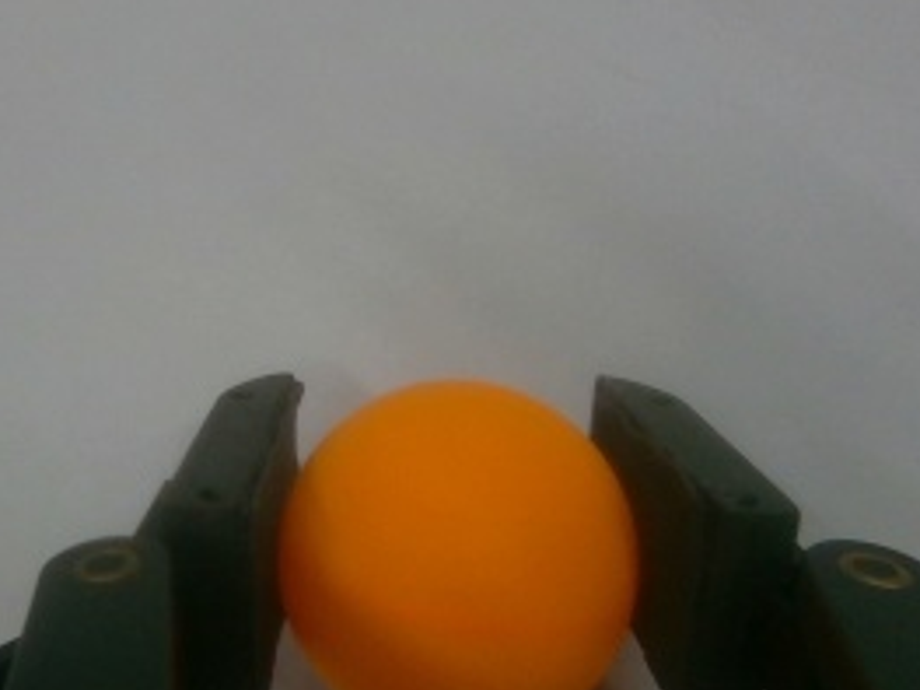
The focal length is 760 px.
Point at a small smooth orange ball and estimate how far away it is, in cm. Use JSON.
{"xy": [460, 569], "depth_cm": 7.0}
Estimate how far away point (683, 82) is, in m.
0.149
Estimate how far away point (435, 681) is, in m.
0.070
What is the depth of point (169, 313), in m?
0.131
